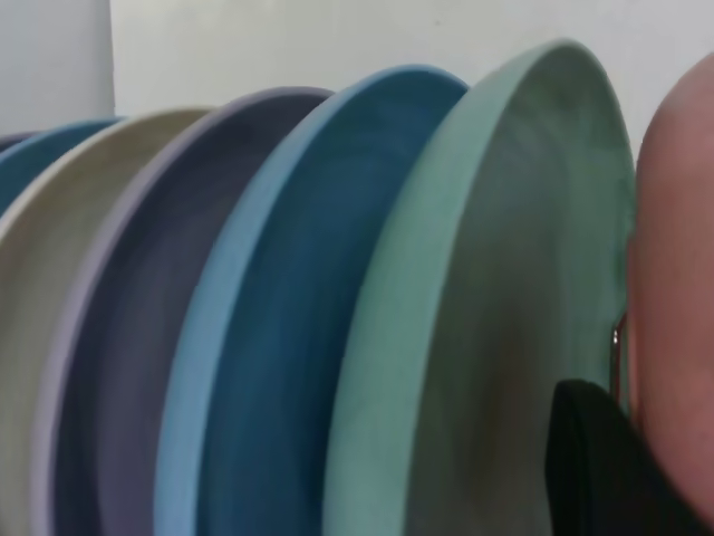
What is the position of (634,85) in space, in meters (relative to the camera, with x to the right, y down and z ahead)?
(0.104, -0.074, 0.266)

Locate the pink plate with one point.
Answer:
[682,278]

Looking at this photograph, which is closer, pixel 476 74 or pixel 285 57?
pixel 476 74

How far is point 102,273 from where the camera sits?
152 mm

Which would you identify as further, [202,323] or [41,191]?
[41,191]

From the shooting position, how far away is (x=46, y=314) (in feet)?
0.620

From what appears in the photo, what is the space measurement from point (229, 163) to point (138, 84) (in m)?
0.239

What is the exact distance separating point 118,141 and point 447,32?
0.531 ft

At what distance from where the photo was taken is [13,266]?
17.9 cm

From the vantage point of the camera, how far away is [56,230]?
189mm

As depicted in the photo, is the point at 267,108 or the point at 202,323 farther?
the point at 267,108

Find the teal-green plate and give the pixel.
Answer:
[501,335]

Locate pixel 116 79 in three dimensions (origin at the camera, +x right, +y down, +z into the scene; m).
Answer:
(-0.145, -0.115, 0.404)

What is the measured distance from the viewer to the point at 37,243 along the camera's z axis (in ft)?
0.606

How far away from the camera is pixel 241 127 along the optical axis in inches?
7.51

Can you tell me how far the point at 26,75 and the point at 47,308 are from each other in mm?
251

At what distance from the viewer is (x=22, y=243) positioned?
0.592ft

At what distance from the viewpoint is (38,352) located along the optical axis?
0.615ft

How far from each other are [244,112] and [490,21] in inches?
5.81
